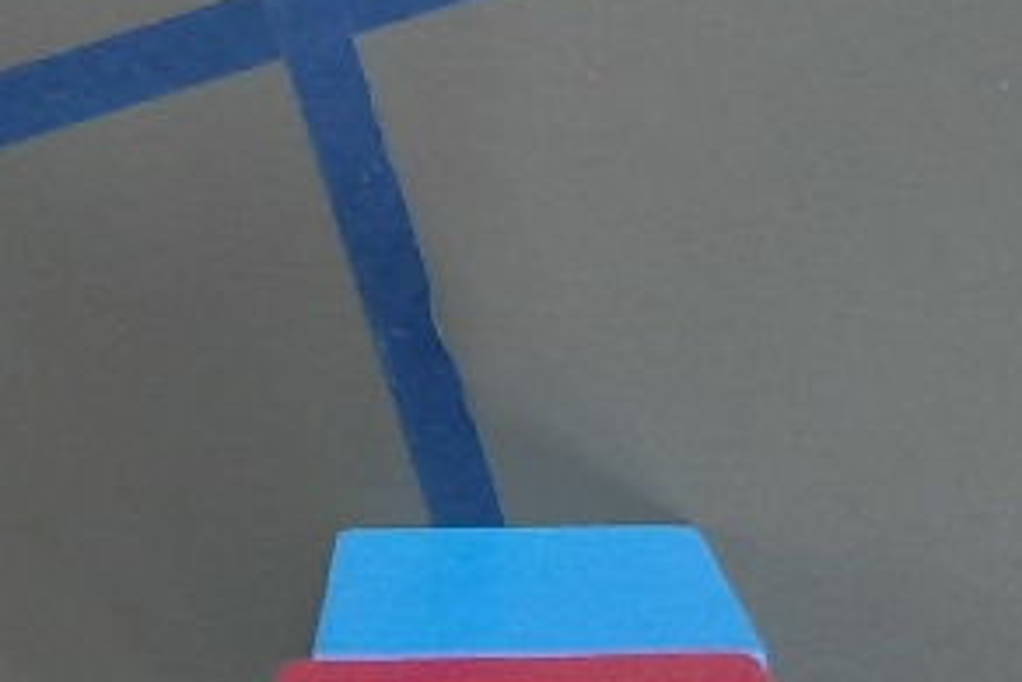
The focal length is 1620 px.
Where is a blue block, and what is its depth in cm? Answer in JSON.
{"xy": [439, 592], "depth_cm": 19.5}
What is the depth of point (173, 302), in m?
0.22
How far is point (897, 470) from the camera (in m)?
0.22
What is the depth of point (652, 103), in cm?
22.3
